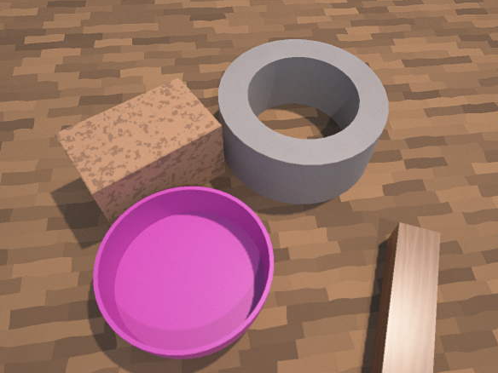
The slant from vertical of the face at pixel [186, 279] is 90 degrees.
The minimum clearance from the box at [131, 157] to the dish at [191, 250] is 0.5 cm.
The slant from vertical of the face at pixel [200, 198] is 4 degrees.
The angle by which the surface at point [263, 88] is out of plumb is 0 degrees.
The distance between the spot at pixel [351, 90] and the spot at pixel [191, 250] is 15.6 cm.
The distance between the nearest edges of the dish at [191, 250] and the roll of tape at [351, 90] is 2.6 cm.
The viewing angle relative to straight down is 32 degrees.
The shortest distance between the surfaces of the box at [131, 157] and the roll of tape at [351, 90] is 0.5 cm.
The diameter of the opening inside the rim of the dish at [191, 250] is 9.4 cm.
